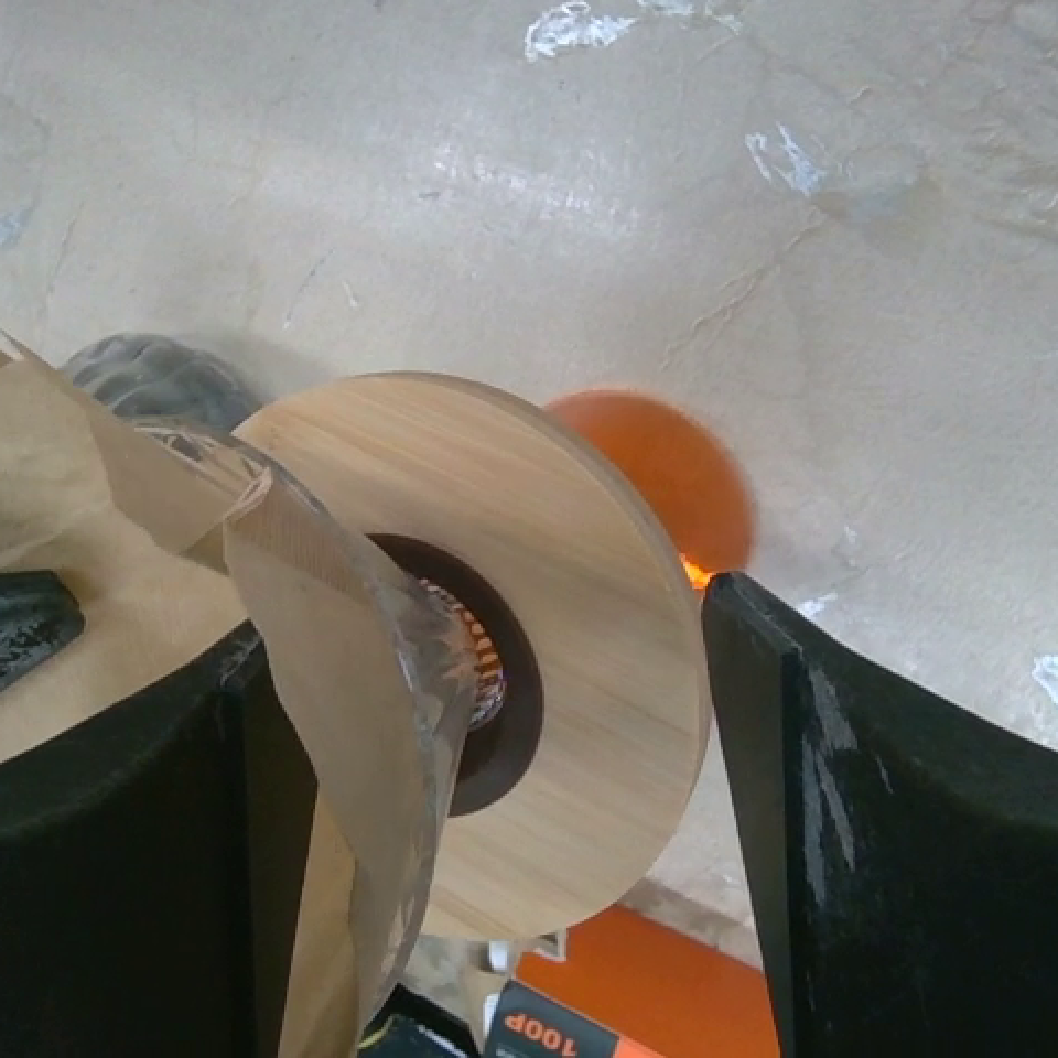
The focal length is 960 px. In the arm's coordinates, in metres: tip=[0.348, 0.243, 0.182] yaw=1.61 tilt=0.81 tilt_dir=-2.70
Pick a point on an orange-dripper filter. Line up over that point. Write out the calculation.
Orange-dripper filter: at (673, 461)
Going straight down, the gripper lands at: (568, 672)
Offset right in the image ≈ -0.012 m, after correcting for the viewing angle (in raw pixels, the point is right of the landing spot)
Offset up in the image ≈ 0.039 m
Image right, in the arm's axes = (cos(yaw), sin(yaw)) = (cos(1.61), sin(1.61)) = (-0.039, 0.999)
Image up, in the arm's axes = (-sin(yaw), cos(yaw)) = (-0.999, -0.039)
Move = offset right · image right + offset up · image up = -0.012 · (-0.039, 0.999) + 0.039 · (-0.999, -0.039) = (-0.038, -0.014) m
Goal = tip + move = (0.348, 0.243) + (-0.038, -0.014) = (0.310, 0.229) m
Distance to move = √((-0.038)² + (-0.014)²) = 0.040 m
Lined up before the move (within 0.02 m)? 0.040 ≥ 0.02, so no
